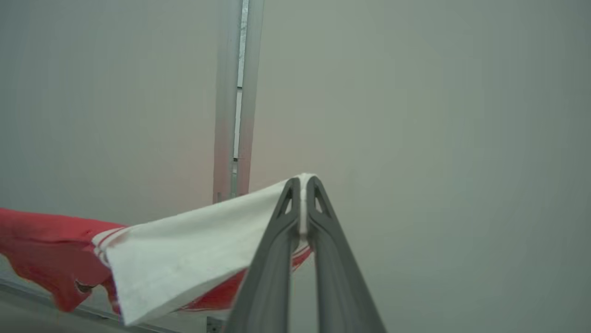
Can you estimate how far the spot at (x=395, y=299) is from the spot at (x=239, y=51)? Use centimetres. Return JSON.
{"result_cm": 52.5}
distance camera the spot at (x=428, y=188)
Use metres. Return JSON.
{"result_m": 0.376}
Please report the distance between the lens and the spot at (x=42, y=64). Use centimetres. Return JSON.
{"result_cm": 40.9}
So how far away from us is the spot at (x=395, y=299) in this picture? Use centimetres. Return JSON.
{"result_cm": 42.3}
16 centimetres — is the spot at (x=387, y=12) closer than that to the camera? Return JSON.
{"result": false}
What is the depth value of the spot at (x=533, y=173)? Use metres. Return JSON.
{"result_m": 0.356}
